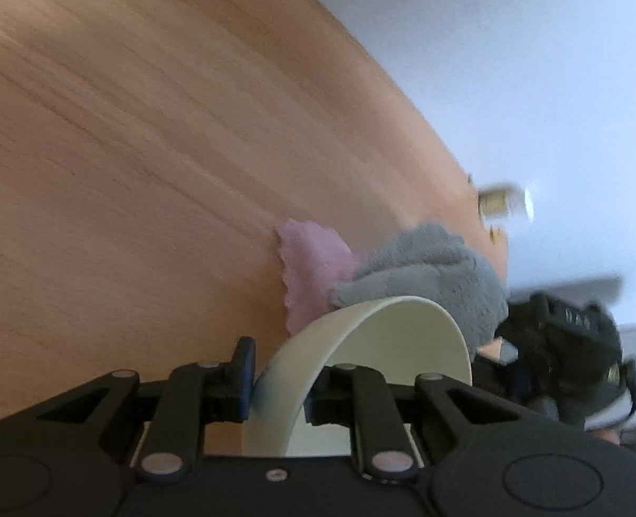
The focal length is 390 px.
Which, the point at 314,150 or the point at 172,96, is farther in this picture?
the point at 314,150

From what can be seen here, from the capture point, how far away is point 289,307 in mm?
244

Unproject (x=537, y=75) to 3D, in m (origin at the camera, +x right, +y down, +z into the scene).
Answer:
(0.222, -0.175, 0.324)

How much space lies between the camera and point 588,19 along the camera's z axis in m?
0.249

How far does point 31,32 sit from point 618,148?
542 mm

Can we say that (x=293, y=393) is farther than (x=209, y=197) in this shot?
No

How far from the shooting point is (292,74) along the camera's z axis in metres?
0.271

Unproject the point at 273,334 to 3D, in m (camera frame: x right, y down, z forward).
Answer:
(-0.026, 0.045, 0.235)

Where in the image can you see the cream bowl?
(389, 344)

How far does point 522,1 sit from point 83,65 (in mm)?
343

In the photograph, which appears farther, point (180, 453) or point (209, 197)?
point (209, 197)

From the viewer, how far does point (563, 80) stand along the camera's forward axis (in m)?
0.316

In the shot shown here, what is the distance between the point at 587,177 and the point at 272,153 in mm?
402

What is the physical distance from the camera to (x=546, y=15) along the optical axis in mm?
265

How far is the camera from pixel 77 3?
158 millimetres

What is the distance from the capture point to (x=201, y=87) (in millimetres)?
216

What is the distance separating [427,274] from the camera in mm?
188

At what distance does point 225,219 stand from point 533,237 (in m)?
0.501
